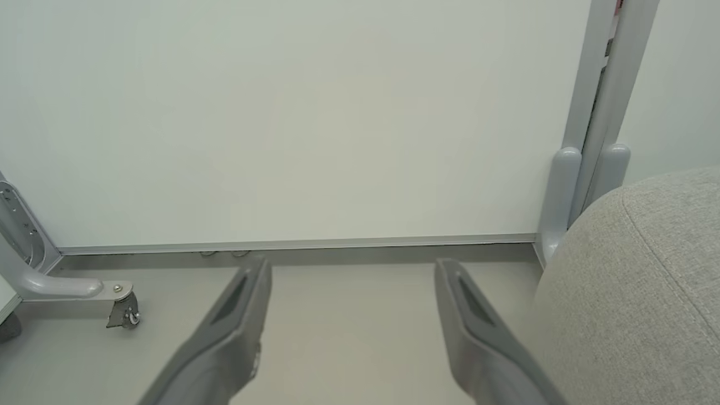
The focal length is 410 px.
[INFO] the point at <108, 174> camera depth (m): 0.692
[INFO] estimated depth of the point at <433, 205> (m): 0.689
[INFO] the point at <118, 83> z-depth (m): 0.600
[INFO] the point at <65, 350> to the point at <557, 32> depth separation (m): 0.130
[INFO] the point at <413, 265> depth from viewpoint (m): 0.778
